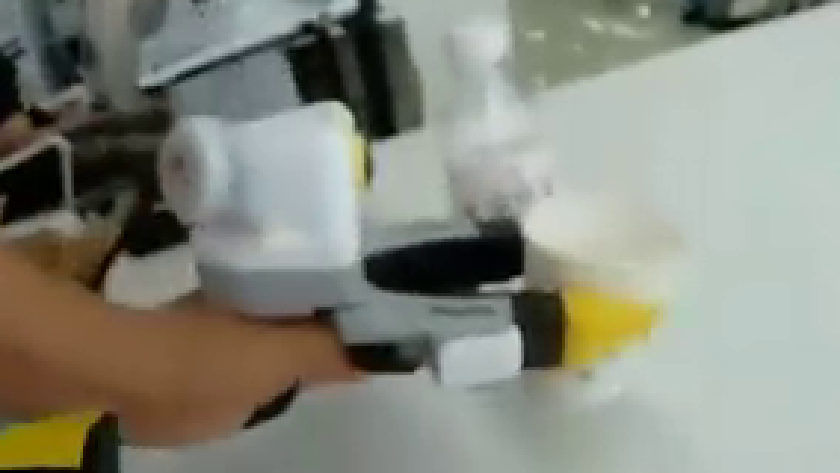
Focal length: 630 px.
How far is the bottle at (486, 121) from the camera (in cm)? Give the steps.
Real size ≈ 5.0 cm
Edges: (442, 136), (532, 106)
Apparent size = √((532 - 442)² + (136 - 106)²) = 95 px
Distance from the camera = focal length · real size / apparent size = 630 · 5.0 / 95 = 33.2 cm
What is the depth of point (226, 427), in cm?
21.6
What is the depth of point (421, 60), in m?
2.14
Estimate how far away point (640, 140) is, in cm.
58.5
